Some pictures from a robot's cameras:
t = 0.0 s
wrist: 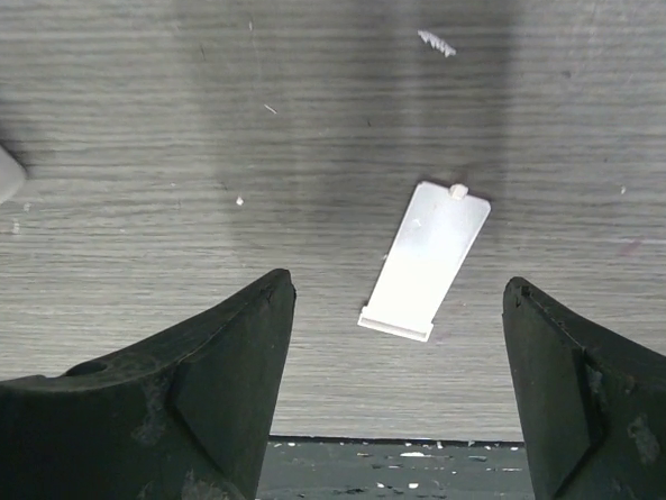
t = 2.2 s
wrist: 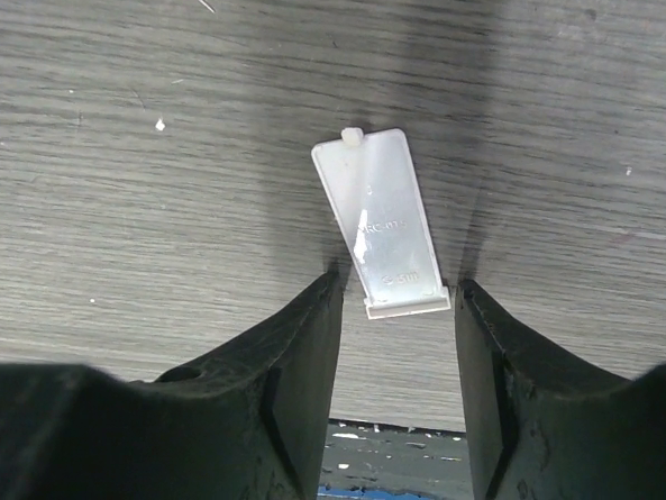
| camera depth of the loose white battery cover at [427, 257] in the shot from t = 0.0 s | 16 cm. |
